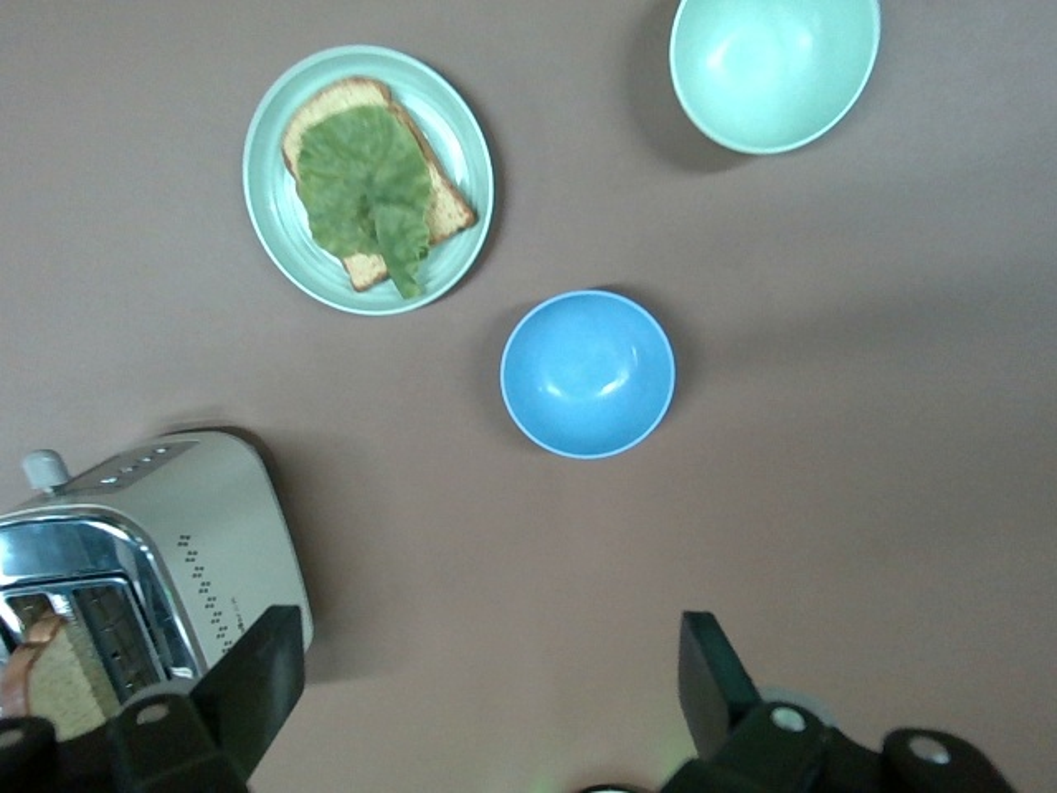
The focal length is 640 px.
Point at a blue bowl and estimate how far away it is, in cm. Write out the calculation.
Location: (588, 362)
Endpoints: (501, 375), (674, 375)
Size in pixels = 674 - 501 = 173 px
Physical size ≈ 13.7 cm
Distance from the camera = focal length * physical size / size in pixels = 640 * 13.7 / 173 = 50.7 cm
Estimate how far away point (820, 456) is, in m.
0.559
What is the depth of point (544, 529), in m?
0.601
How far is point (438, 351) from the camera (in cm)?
56.0
